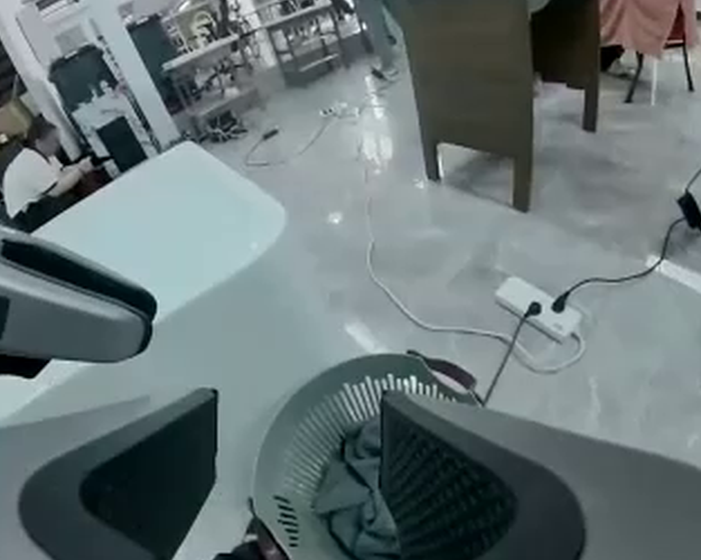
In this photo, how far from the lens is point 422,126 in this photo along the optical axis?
1.222 metres

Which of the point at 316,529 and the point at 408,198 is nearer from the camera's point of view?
the point at 316,529

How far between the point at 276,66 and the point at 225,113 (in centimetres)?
102.2

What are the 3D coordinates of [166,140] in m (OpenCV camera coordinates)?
(-1.642, -1.245, 2.596)

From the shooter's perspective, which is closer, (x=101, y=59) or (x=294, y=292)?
(x=294, y=292)

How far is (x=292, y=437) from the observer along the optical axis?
1.844ft

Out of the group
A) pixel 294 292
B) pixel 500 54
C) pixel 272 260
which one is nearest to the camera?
pixel 272 260

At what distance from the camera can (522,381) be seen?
75.0 cm

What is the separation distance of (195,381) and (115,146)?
258.3 cm

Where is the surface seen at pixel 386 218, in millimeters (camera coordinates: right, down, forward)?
(139, -233, 1285)

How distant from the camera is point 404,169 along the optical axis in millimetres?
1494

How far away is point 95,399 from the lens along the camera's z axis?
0.335 meters

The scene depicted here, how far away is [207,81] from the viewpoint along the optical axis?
291.3cm

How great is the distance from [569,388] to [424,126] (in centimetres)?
98.6

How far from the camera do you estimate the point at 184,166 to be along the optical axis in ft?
2.328

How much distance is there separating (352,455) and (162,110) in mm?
3051

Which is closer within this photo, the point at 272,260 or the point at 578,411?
the point at 272,260

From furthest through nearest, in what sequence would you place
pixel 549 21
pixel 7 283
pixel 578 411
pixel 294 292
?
pixel 549 21 → pixel 578 411 → pixel 294 292 → pixel 7 283

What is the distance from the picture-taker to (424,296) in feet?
3.249

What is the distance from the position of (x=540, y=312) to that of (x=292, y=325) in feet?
2.150

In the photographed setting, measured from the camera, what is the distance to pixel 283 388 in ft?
1.744

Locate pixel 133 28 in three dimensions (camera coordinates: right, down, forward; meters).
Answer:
(-1.897, -2.230, 2.127)

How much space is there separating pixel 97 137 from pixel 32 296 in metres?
2.795
